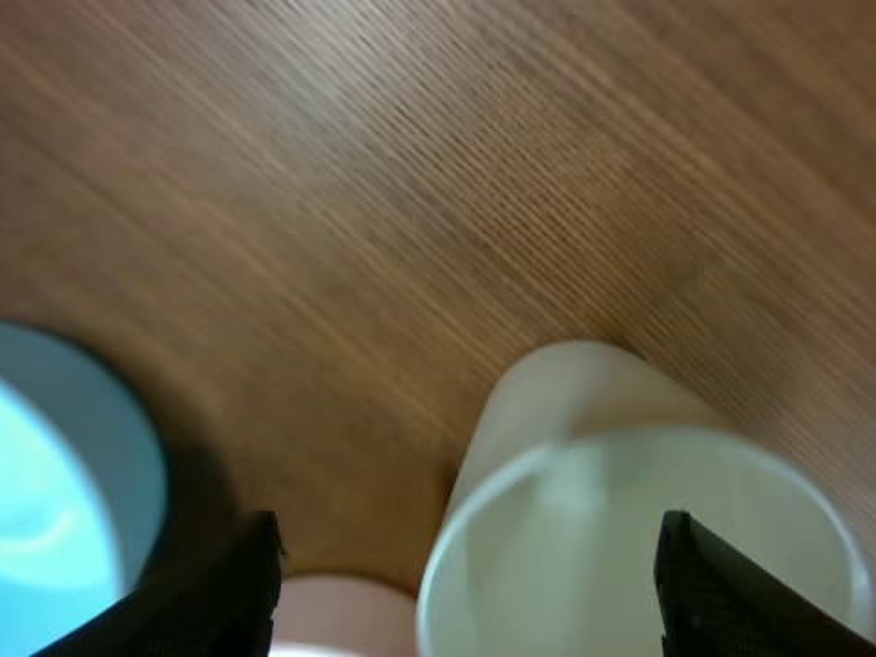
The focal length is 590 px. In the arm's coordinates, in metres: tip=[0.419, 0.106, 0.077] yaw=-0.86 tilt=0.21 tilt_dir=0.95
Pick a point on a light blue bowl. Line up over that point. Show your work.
Light blue bowl: at (26, 475)
Spot straight below the gripper: (469, 527)
Error right in the picture ≈ -0.154 m
Error up in the picture ≈ -0.041 m, ignoring height (the point only appears above the landing spot because of the viewpoint)
Picture right, in the arm's axes = (cos(yaw), sin(yaw)) = (cos(-0.86), sin(-0.86)) = (0.652, -0.758)
Picture up, in the arm's axes = (-sin(yaw), cos(yaw)) = (0.758, 0.652)
Move = error right × picture right + error up × picture up = -0.154 × (0.652, -0.758) + (-0.041) × (0.758, 0.652) = (-0.131, 0.090) m
Target = tip + move = (0.419, 0.106) + (-0.131, 0.090) = (0.288, 0.196) m
Distance to move = √((-0.131)² + 0.090²) = 0.159 m
Lined up before the move (within 0.02 m)? 0.159 ≥ 0.02, so no
